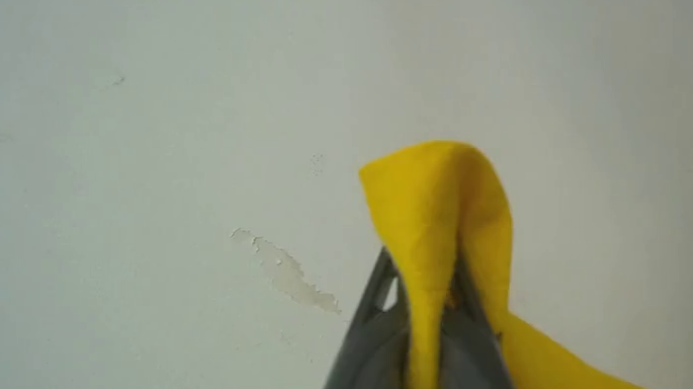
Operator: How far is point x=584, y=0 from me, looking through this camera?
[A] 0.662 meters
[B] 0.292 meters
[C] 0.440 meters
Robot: [C]
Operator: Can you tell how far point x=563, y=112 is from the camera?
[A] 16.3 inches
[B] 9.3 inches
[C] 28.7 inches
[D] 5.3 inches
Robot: [A]
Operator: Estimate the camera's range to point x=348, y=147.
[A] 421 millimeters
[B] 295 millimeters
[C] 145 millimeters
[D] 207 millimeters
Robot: [A]
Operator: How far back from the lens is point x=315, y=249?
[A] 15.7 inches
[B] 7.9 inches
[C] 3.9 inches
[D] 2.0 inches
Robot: [A]
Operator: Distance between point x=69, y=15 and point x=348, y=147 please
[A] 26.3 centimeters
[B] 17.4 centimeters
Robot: [A]
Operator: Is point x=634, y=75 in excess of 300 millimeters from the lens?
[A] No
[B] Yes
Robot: [B]
